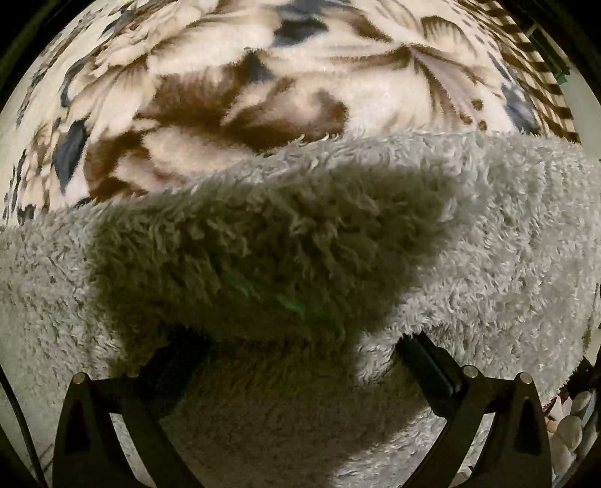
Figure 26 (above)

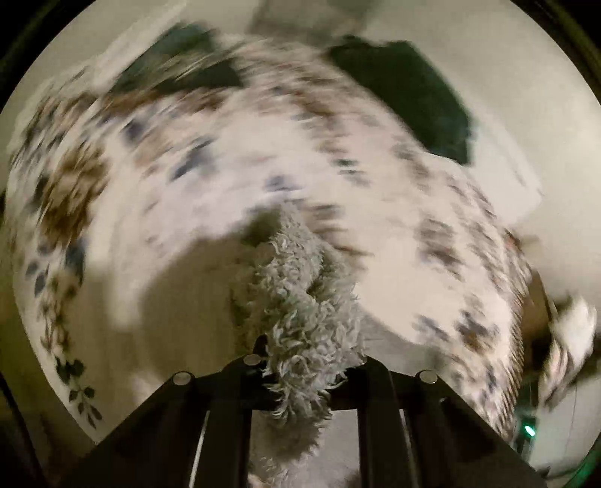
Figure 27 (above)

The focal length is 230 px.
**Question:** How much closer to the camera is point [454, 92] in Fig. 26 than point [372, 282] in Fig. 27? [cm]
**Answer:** 29.7

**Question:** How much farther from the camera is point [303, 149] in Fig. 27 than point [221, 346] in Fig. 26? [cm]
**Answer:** 36.6

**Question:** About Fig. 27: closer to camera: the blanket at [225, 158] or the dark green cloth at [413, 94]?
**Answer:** blanket

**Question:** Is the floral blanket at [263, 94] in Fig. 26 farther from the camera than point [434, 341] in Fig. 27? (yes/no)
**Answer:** No

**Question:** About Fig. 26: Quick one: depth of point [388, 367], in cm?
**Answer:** 9.0

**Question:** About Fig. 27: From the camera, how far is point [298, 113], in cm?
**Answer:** 51.9

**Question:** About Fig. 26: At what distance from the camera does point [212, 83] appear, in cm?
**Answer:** 6.9

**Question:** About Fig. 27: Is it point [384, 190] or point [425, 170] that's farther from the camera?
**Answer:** point [425, 170]

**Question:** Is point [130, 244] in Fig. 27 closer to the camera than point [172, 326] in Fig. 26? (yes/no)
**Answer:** No

